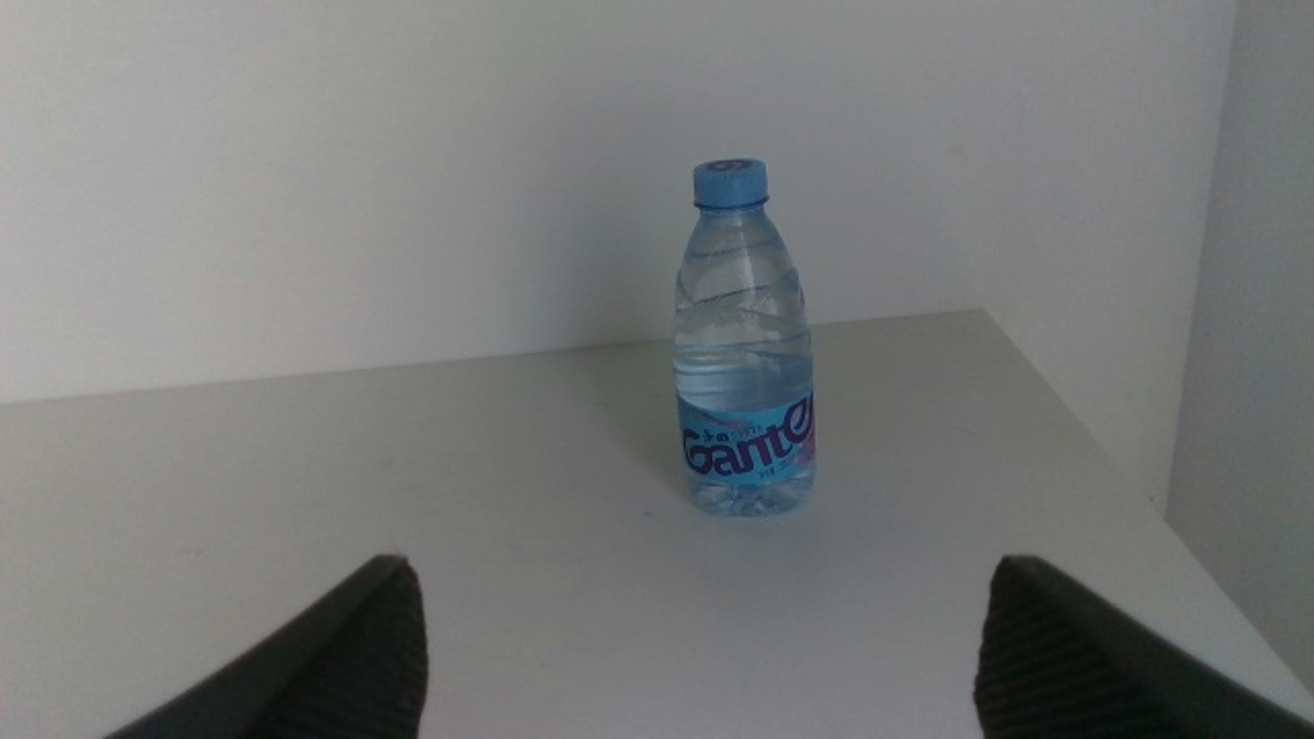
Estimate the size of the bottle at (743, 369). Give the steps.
Real size ≈ 16.3 cm
Opposite edges: (736, 161), (748, 516)
Size in pixels = √((748 − 736)² + (516 − 161)²) = 355 px
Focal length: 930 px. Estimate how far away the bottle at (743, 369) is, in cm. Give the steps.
Depth = focal length × real size ÷ size in pixels = 930 × 16.3 ÷ 355 = 42.7 cm
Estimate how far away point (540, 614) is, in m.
0.391
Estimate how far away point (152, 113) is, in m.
0.575
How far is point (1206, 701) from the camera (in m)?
0.081
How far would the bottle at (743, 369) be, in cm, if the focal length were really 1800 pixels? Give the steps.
Depth = focal length × real size ÷ size in pixels = 1800 × 16.3 ÷ 355 = 82.6 cm
